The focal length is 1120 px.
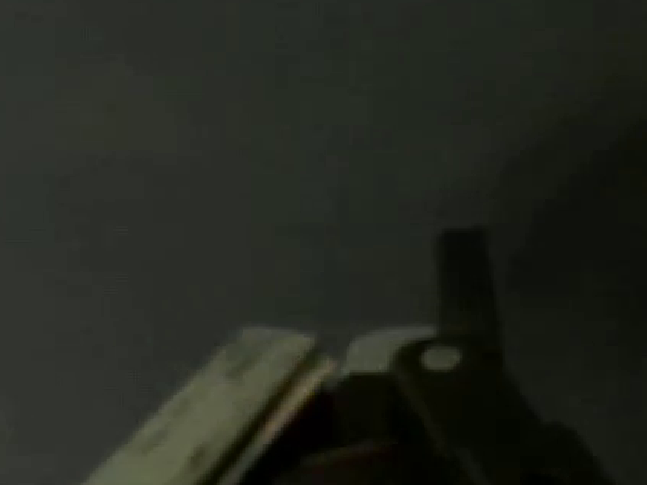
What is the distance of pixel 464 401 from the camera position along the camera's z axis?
0.381ft

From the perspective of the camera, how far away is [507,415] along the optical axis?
0.108 metres

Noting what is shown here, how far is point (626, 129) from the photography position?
180 mm

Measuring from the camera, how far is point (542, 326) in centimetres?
16.9

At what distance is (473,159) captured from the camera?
0.184 metres

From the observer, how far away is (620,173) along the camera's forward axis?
17.7cm

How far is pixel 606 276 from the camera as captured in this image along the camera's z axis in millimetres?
170
